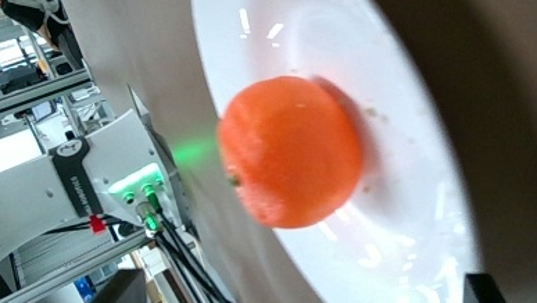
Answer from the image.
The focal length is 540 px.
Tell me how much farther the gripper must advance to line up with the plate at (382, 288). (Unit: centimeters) Approx. 9.2 centimetres
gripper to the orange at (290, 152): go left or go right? Left
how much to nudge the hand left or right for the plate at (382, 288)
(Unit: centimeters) Right by 3.0 centimetres
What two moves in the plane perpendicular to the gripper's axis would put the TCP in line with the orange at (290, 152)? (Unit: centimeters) Left by 1.3 centimetres, up by 2.2 centimetres
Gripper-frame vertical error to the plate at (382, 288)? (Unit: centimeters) Down by 4.8 centimetres
